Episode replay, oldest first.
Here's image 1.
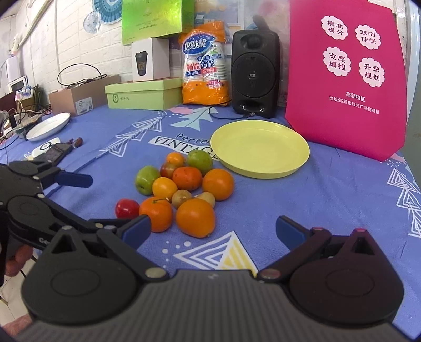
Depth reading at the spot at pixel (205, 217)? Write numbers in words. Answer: twenty centimetres
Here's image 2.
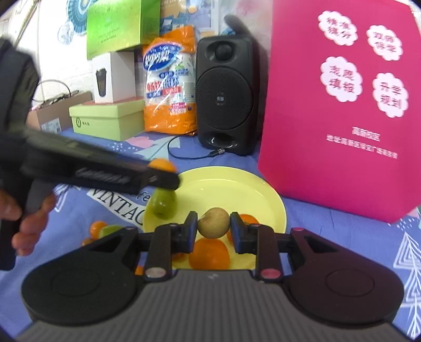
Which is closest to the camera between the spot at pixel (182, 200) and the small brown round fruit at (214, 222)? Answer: the small brown round fruit at (214, 222)
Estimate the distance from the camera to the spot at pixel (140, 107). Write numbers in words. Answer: forty-eight centimetres
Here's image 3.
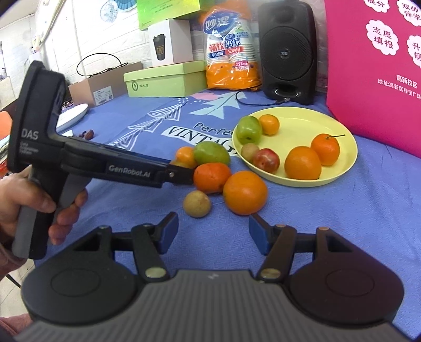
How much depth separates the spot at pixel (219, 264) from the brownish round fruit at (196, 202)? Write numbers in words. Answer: four centimetres
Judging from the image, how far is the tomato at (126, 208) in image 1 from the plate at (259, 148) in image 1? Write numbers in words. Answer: twenty-six centimetres
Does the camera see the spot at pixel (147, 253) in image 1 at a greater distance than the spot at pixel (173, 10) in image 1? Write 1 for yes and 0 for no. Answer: 0
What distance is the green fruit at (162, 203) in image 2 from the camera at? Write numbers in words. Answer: twenty-four centimetres
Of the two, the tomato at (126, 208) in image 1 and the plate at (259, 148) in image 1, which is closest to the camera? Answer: the tomato
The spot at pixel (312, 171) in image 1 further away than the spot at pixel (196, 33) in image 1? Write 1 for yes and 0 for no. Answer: 0
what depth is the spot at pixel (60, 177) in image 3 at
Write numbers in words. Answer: thirteen centimetres
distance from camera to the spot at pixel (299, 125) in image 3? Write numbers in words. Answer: thirty-one centimetres
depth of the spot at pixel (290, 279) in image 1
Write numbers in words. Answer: five centimetres
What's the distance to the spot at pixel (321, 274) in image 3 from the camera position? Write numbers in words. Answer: five centimetres
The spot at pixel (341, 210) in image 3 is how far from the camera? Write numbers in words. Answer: seventeen centimetres
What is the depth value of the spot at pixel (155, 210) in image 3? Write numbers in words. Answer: twenty-one centimetres
